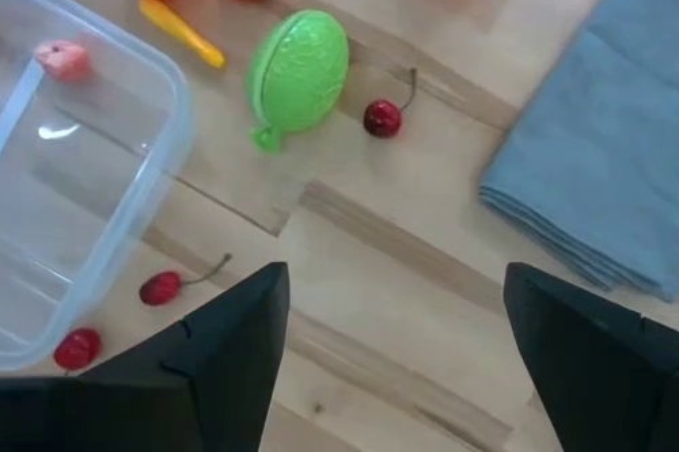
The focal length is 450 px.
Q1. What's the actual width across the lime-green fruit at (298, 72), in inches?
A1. 2.7

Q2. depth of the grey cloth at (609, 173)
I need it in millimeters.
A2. 266

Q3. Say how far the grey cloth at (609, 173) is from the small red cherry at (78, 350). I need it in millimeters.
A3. 331

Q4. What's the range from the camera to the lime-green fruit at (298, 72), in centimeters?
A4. 23.5

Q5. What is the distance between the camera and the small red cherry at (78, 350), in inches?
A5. 10.0

